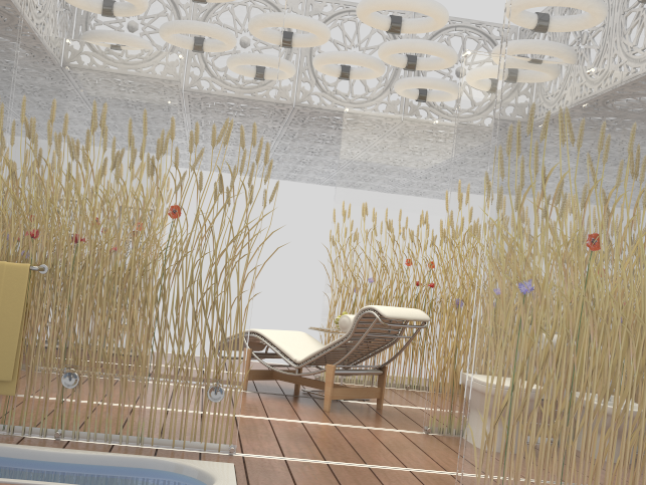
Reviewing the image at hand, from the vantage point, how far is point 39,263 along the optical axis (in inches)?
175

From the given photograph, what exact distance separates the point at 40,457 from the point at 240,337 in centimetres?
112

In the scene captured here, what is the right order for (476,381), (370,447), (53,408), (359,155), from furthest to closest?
(359,155), (370,447), (53,408), (476,381)

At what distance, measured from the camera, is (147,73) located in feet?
14.9

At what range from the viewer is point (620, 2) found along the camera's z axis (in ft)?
11.7

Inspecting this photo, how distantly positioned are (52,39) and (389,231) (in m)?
4.58

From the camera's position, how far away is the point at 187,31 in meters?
4.58

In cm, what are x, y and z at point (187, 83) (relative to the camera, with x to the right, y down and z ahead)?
(-70, -82, 457)

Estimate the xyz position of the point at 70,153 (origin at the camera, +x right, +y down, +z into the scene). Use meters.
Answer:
(-1.27, -0.45, 4.48)

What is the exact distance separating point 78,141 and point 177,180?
53cm

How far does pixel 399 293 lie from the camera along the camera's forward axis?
27.9 feet

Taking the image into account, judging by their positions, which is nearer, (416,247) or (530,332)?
(530,332)

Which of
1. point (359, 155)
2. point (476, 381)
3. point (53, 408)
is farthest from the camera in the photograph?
point (359, 155)

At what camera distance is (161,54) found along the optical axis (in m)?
4.56

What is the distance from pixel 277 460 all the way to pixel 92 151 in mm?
1837

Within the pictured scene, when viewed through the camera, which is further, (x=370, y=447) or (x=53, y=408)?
(x=370, y=447)

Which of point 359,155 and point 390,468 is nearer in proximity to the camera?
point 390,468

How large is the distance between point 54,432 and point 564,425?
8.15 ft

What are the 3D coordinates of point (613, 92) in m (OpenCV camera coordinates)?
(1.15, -0.59, 3.54)

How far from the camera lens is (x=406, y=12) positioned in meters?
9.95

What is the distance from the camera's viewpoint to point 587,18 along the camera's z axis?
3537 millimetres

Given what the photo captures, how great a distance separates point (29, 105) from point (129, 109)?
49 cm

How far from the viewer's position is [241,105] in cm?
460
